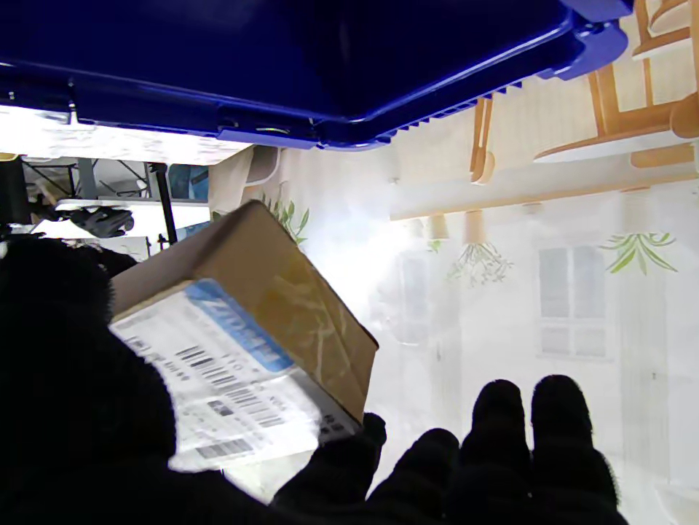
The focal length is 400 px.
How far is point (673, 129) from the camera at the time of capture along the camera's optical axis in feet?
1.454

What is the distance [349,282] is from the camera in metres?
0.719

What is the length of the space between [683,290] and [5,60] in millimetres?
599

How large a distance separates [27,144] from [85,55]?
68.9 cm

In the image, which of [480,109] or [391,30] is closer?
[391,30]

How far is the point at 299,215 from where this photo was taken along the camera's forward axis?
0.745m

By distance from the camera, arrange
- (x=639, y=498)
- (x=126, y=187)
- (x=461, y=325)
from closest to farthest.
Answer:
(x=639, y=498), (x=461, y=325), (x=126, y=187)

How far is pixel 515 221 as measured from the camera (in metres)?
0.558

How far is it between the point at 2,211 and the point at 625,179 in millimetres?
3240

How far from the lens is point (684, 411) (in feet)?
1.360

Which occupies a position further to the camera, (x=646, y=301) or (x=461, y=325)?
(x=461, y=325)

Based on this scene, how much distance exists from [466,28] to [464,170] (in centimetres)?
39.0

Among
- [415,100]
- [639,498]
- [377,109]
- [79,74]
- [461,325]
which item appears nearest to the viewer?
[79,74]

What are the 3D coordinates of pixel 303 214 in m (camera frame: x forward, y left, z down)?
(0.737, 0.081, -0.085)

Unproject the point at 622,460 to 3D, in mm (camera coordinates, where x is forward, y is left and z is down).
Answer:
(450, -337, 244)

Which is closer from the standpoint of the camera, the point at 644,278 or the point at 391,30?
the point at 391,30

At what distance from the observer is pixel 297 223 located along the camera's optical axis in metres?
0.747

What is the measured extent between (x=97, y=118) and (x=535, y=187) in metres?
0.508

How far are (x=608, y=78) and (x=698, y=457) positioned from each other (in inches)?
18.07

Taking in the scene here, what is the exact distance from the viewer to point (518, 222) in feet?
1.825

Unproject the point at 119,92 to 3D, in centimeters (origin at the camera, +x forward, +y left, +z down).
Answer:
(21.6, 11.5, -8.5)

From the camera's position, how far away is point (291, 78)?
0.869 ft

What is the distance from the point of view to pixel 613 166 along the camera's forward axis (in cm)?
48.3
